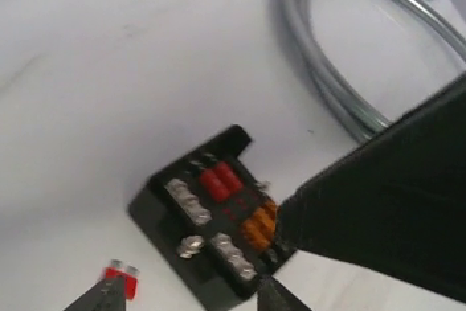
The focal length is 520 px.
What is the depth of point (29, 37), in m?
0.33
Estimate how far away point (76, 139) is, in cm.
30.8
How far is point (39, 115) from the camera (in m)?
0.30
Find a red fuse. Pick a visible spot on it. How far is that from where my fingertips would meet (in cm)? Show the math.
Where the fingertips would meet: at (169, 284), depth ≈ 15.0 cm
Red fuse: at (219, 192), depth ≈ 29.8 cm
Ahead = object depth − fingertip depth = 29.8 − 15.0 = 14.8 cm
Right of the fingertips ≈ 2.2 cm
Down from the fingertips ≈ -3.5 cm
Distance = √(ahead² + right² + down²) = √(14.8² + 2.2² + (-3.5)²) = 15.4 cm
